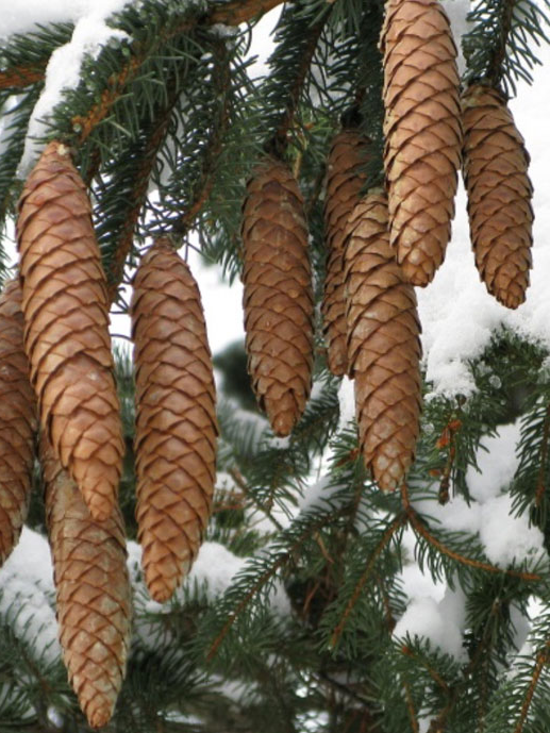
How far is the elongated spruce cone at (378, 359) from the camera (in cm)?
159.7
